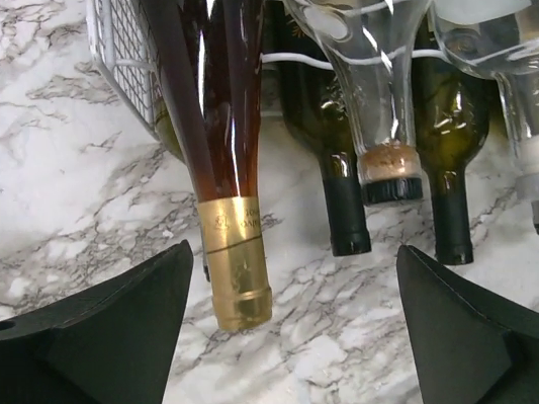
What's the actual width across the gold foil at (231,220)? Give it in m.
0.027 m or so.

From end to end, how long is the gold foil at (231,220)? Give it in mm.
Around 61 mm, longest side.

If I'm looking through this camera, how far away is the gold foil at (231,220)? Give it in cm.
Estimated at 18.5 cm.

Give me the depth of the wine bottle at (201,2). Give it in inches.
Approximately 6.8 in.

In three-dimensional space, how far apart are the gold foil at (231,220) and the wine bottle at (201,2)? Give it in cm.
It comes to 9.7 cm.

